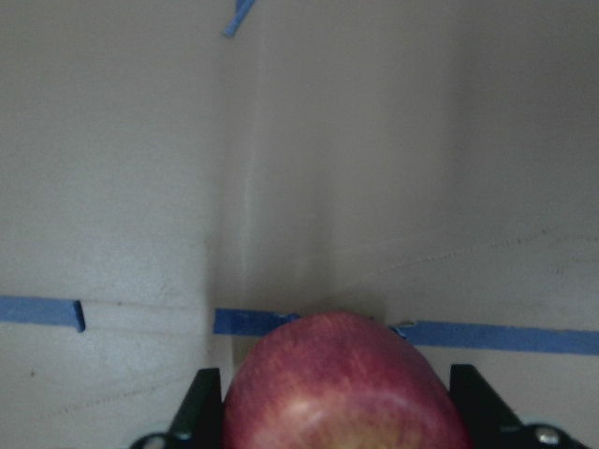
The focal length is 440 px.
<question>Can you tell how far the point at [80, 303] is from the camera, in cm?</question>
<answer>Around 15.8 centimeters.</answer>
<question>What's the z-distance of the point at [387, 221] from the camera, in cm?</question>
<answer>It's 15.9 centimeters away.</answer>
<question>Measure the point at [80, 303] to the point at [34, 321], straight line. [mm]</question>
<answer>They're about 19 millimeters apart.</answer>
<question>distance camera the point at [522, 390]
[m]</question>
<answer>The point at [522, 390] sits about 0.173 meters away.</answer>
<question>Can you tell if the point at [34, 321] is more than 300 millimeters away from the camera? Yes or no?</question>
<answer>no</answer>
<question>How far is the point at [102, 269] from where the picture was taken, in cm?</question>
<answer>Depth: 15.7 centimeters.</answer>
